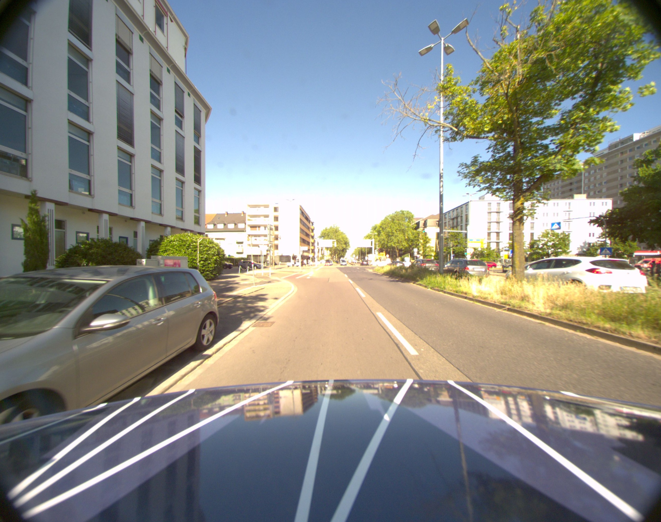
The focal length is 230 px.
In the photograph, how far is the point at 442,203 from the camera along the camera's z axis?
13.3m

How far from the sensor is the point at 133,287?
2.83 m

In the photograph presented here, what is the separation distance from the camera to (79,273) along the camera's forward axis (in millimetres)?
8113

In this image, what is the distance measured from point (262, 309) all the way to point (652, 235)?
4164 cm

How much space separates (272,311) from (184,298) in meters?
4.52

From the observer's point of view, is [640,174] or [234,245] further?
[234,245]

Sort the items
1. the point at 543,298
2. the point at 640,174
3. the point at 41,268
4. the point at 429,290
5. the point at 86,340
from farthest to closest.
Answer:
1. the point at 640,174
2. the point at 429,290
3. the point at 41,268
4. the point at 543,298
5. the point at 86,340

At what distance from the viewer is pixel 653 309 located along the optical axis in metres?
4.21

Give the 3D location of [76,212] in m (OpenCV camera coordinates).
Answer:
(-13.15, -2.64, 11.97)

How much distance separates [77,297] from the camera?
2436 mm

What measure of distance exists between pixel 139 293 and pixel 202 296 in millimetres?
1353

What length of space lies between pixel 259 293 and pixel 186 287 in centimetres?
826

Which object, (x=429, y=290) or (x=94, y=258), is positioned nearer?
(x=94, y=258)

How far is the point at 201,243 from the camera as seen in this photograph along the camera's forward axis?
614 inches

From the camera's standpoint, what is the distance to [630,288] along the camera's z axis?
22.9ft

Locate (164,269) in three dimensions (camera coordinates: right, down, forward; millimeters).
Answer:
(-7118, 230, 9865)

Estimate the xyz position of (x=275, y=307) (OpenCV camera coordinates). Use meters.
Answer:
(-2.14, 1.63, 8.73)

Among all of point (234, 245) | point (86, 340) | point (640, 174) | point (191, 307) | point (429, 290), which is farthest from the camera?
point (234, 245)

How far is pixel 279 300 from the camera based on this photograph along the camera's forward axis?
10111 millimetres

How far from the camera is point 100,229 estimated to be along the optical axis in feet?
39.7

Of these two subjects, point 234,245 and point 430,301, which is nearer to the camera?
point 430,301

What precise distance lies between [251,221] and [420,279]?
60570 millimetres

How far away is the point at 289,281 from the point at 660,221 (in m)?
46.7
